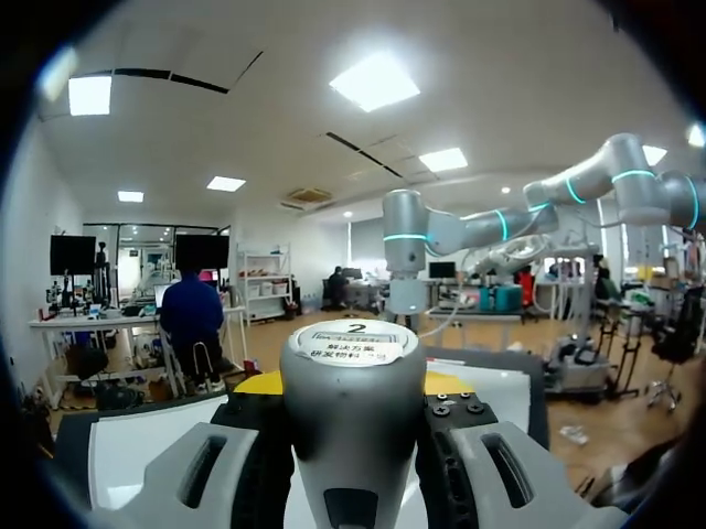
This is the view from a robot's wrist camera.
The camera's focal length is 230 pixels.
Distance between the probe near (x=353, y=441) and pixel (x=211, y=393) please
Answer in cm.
56.5 cm
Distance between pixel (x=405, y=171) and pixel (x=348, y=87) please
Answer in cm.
214.2 cm
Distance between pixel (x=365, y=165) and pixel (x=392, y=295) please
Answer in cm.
321.6 cm
